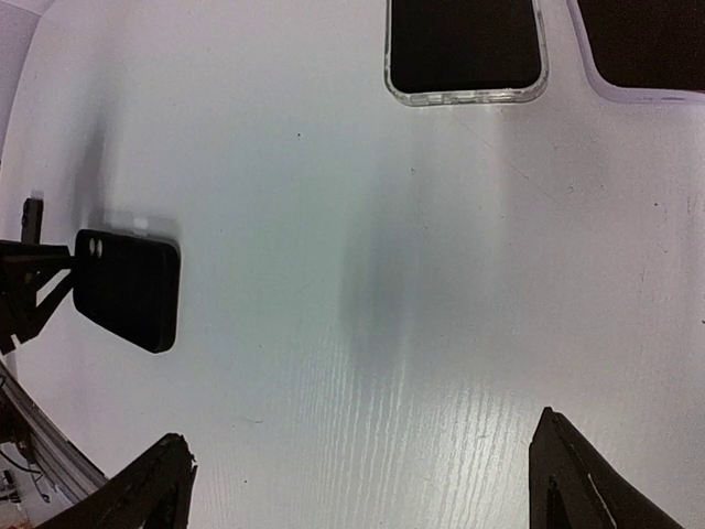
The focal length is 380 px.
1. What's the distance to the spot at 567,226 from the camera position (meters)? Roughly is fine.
The depth is 0.14 meters.
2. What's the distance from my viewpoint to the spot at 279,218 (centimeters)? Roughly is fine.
About 20 centimeters.
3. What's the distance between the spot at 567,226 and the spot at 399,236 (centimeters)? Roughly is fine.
7 centimeters or so.
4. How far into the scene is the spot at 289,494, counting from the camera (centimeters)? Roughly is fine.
Roughly 20 centimeters.
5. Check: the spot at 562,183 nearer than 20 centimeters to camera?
yes
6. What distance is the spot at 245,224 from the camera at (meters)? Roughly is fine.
0.21 meters.
